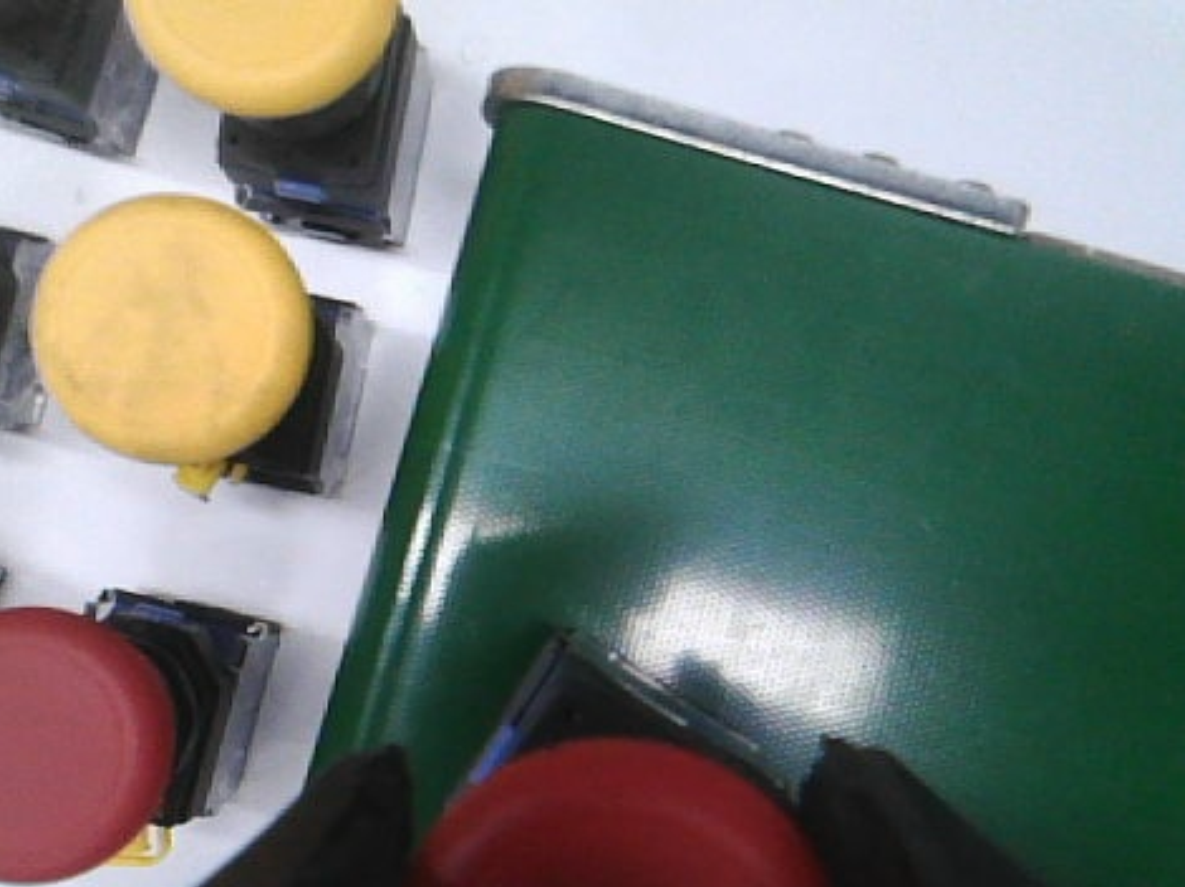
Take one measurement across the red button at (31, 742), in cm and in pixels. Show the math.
True span: about 3.7 cm
Opposite edges: (31, 608), (31, 880)
Span in pixels = 880 - 608 = 272 px
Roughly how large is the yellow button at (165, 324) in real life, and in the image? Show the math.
True span: about 3.8 cm
Opposite edges: (47, 265), (295, 389)
Span in pixels = sqrt((295 - 47)^2 + (389 - 265)^2) = 277 px
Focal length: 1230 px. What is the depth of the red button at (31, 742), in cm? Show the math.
Depth = focal length * true span / span in pixels = 1230 * 3.7 / 272 = 16.7 cm
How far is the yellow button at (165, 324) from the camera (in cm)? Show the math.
Depth = focal length * true span / span in pixels = 1230 * 3.8 / 277 = 16.9 cm
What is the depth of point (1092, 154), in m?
0.254
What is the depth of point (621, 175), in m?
0.182
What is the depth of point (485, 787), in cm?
10.8
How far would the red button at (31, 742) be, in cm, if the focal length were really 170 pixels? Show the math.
Depth = focal length * true span / span in pixels = 170 * 3.7 / 272 = 2.3 cm
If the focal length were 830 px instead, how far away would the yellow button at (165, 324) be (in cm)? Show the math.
Depth = focal length * true span / span in pixels = 830 * 3.8 / 277 = 11.4 cm
